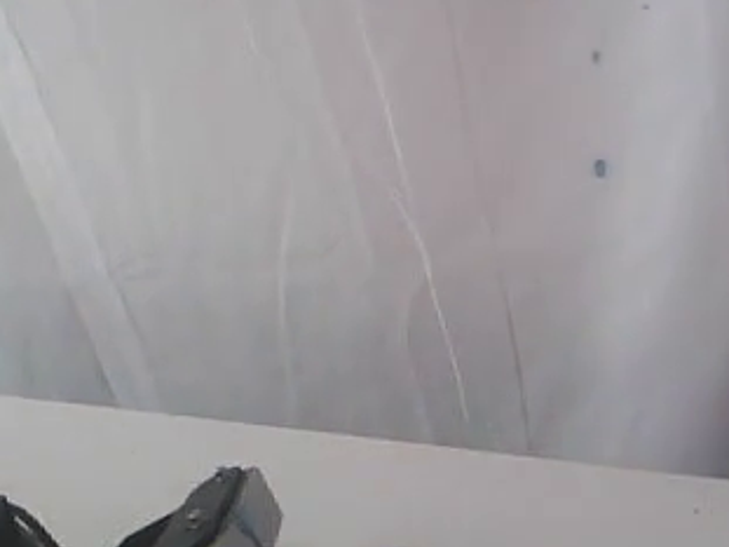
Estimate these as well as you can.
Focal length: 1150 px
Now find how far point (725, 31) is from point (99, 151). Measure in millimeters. approximately 494 mm
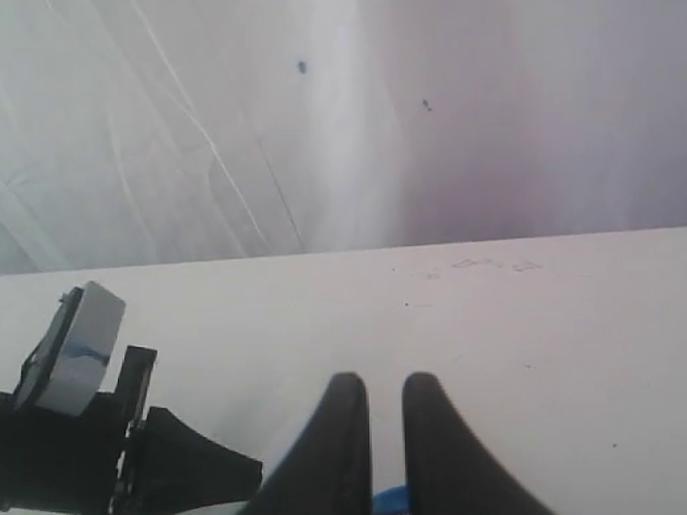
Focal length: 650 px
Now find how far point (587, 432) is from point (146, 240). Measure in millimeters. approximately 613 mm
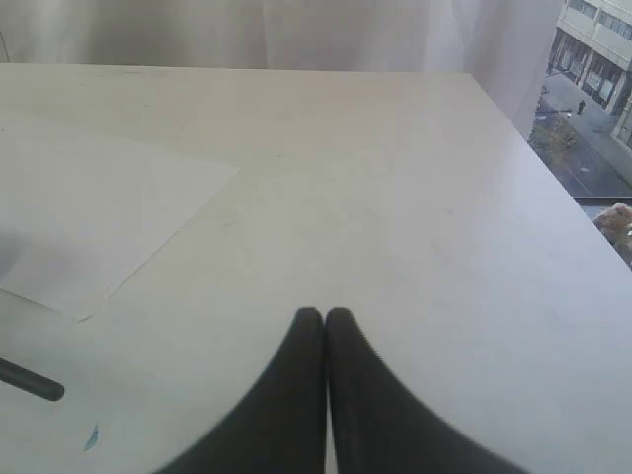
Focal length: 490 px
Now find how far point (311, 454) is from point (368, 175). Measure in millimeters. approximately 423 mm
